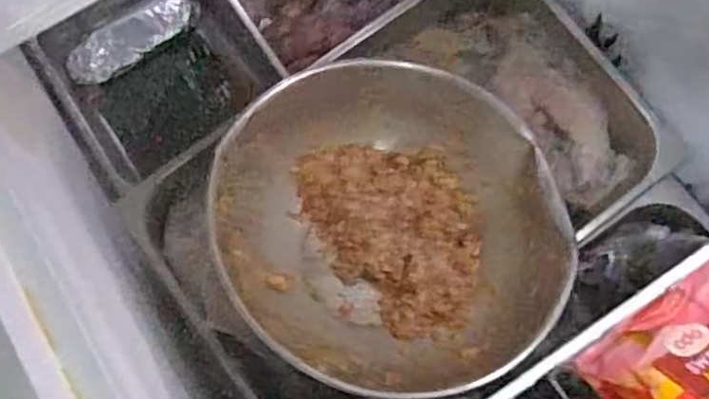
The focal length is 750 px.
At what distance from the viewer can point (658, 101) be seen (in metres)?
0.83

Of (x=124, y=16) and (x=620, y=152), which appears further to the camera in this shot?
(x=124, y=16)

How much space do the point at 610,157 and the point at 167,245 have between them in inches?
20.06

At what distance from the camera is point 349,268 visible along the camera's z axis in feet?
2.58

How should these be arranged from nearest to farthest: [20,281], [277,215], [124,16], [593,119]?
[20,281] < [277,215] < [593,119] < [124,16]

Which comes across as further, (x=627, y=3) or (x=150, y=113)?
(x=150, y=113)

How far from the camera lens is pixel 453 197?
79.9cm

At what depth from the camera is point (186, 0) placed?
1057 millimetres

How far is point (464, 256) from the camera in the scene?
2.547ft

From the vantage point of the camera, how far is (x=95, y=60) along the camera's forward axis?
3.421 ft

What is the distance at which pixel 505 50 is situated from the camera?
87.6 centimetres

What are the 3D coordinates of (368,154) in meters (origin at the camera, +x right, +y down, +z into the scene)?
(0.015, -0.049, 0.810)

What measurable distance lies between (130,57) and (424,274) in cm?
56.0

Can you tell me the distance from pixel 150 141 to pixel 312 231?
1.237 ft

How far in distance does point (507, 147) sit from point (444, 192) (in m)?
0.08

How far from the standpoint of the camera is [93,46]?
3.408 ft

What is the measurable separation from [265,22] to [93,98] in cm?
31.1

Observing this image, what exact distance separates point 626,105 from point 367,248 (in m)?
0.34

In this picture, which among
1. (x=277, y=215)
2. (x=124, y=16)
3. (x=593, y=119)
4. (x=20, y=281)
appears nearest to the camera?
(x=20, y=281)

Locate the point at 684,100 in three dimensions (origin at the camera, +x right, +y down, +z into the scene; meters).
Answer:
(0.349, -0.104, 0.800)

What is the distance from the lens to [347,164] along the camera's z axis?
800 mm

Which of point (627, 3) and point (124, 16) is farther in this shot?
point (124, 16)

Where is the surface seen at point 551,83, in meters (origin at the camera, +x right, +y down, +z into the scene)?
(0.226, -0.133, 0.864)
